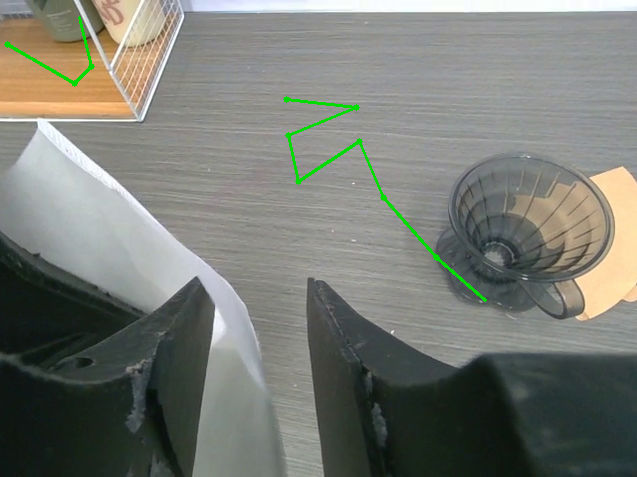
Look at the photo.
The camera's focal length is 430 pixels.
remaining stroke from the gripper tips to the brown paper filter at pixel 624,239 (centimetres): 14.9
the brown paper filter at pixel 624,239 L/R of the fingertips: right
